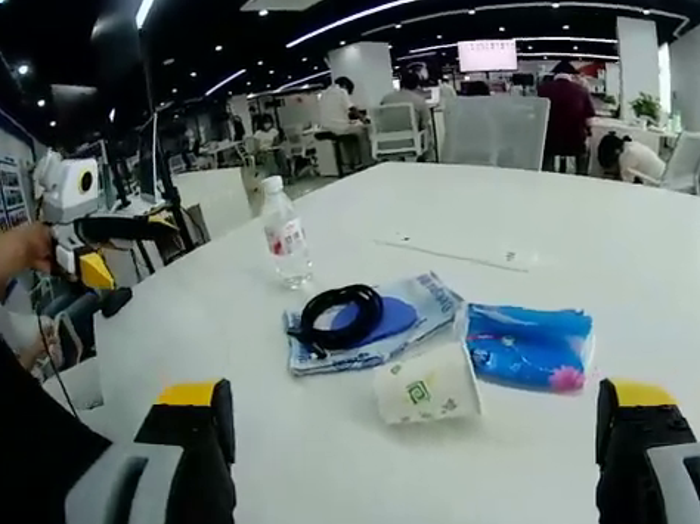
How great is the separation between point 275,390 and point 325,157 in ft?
15.049

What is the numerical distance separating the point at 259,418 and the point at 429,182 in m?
0.854

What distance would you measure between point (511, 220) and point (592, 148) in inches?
104.29

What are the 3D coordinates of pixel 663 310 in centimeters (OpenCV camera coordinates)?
(43.0, 7.9, 26.6)

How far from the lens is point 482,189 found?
814 mm

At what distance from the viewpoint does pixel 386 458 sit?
0.803 ft

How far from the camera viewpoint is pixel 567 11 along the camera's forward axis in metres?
3.062

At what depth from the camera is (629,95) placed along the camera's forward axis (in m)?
2.948

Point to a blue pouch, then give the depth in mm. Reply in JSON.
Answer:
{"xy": [381, 323], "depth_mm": 385}

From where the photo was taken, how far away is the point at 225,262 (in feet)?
2.299

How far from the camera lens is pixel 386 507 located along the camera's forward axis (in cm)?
20.2

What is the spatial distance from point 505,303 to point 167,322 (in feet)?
1.895

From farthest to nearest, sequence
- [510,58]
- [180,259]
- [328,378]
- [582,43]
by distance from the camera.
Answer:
[582,43] > [510,58] > [180,259] > [328,378]

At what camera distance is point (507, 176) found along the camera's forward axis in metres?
0.903

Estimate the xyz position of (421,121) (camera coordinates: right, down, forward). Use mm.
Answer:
(798, -1649, 3330)

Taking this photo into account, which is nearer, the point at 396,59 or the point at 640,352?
the point at 640,352

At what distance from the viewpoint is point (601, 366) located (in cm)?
24.8

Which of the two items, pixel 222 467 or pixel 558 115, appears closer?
pixel 222 467
